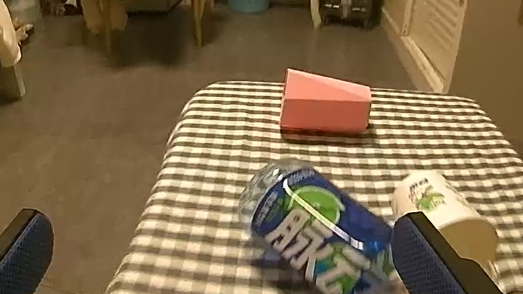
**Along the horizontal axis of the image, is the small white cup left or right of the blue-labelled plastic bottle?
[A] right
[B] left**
A

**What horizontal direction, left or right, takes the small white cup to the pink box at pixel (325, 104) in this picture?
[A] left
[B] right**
A

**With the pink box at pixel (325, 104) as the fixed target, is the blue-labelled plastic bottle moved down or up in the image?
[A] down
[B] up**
B

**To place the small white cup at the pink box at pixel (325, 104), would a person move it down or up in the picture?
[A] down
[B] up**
B

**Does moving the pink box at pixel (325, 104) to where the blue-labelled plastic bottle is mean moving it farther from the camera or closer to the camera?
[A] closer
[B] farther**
A

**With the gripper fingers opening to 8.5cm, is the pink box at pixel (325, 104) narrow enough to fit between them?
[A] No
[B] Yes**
B

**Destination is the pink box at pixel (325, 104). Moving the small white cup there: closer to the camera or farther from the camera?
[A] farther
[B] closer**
A

